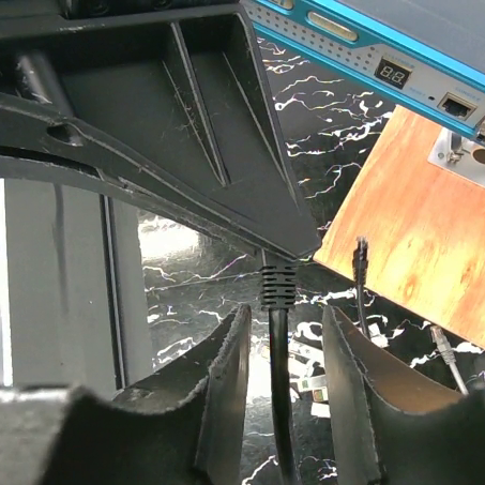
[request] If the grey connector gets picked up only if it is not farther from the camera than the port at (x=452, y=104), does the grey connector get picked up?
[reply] no
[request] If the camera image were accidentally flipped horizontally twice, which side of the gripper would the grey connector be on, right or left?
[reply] right
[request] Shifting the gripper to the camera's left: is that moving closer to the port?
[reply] no
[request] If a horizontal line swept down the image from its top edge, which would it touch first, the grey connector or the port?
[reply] the port
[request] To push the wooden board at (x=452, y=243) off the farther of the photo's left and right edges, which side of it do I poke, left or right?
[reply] right
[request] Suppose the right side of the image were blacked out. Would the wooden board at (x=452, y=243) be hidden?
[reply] yes
